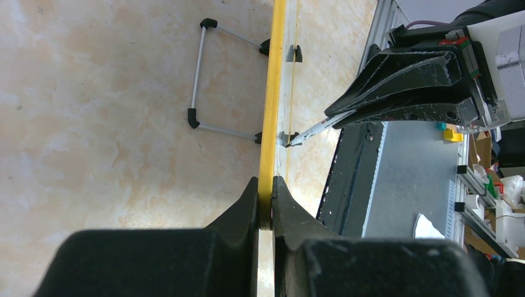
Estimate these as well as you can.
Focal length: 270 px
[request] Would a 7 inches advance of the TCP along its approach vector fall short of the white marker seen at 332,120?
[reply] no
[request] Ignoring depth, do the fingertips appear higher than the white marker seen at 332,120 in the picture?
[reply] no
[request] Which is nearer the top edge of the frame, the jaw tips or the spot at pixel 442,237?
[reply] the jaw tips
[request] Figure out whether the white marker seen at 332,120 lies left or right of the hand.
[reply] right
